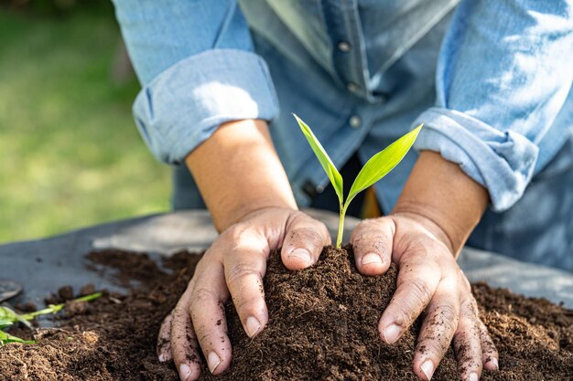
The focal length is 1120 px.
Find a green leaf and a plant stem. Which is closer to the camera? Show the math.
Green leaf: at (322, 158), depth ≈ 68.4 cm
Plant stem: at (59, 306), depth ≈ 76.3 cm
Depths: 68.4 < 76.3
Closer: green leaf
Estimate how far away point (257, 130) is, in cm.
81.8
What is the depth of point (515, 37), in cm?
76.6
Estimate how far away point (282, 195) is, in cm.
77.2
